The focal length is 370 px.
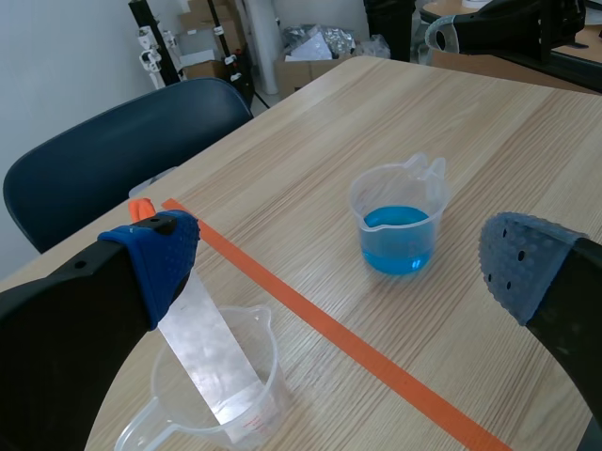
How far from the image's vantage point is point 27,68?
1.131 meters

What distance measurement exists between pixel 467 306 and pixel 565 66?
1.848ft

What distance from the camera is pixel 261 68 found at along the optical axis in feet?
7.382

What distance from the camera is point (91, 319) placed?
78 millimetres

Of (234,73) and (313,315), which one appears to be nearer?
(313,315)

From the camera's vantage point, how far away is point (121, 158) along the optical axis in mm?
637

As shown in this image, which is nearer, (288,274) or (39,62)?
(288,274)

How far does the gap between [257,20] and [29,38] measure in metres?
1.251

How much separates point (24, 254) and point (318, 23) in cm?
199.0

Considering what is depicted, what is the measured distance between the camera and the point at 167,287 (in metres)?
0.107

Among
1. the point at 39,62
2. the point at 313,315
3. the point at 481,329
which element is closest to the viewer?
the point at 481,329

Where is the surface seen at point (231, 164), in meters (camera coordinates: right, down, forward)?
(-0.113, -0.106, 0.581)

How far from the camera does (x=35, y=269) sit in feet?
1.593

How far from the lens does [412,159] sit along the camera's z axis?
383 mm

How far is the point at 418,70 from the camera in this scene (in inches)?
27.66

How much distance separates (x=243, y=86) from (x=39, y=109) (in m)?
1.002

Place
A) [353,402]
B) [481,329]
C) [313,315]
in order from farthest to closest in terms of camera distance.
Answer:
[313,315]
[481,329]
[353,402]

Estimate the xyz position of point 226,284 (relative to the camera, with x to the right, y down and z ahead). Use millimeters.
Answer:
(-87, 58, 416)

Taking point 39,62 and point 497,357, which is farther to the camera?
point 39,62

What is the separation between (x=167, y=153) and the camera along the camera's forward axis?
67.2cm

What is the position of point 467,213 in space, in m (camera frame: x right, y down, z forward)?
(0.189, -0.022, 0.429)

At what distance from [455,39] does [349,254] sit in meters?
0.233

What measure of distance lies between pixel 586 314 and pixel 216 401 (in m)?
0.271
